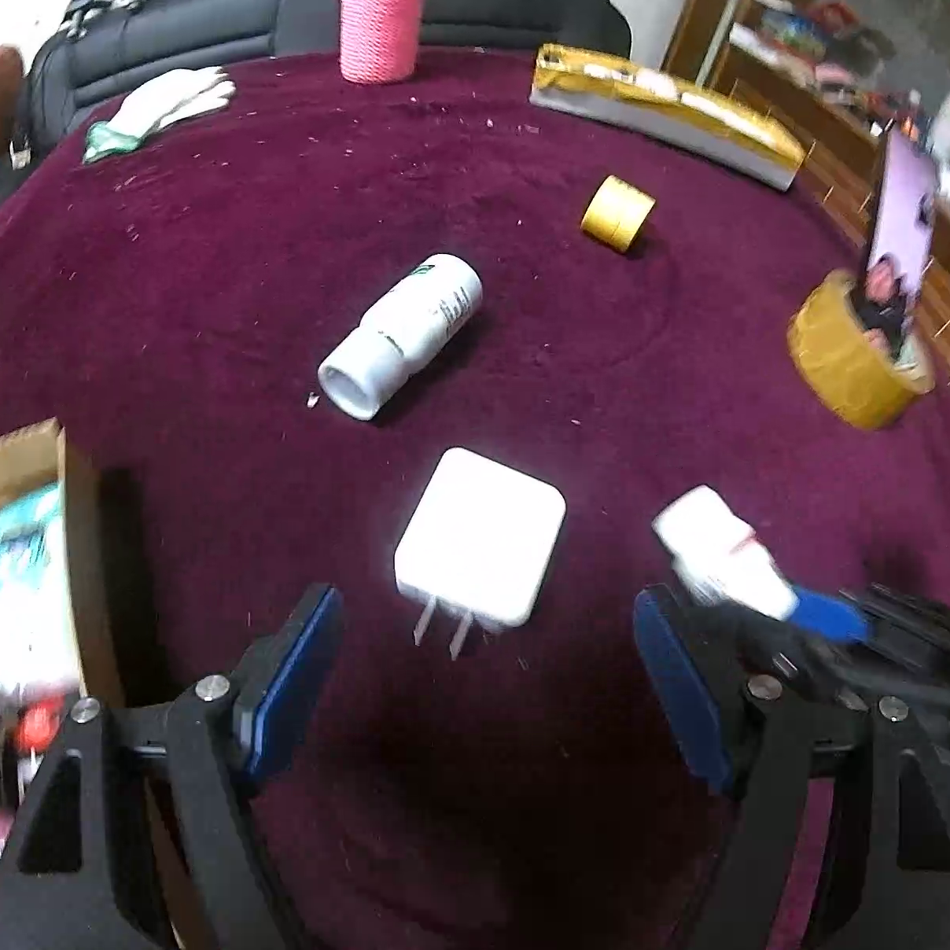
[request] How far should the jaws open to grab the white bottle at <404, 330>?
[reply] 3.2 centimetres
[request] What is the depth value of the brown tape roll at <618, 209>?
[reply] 25.1 centimetres
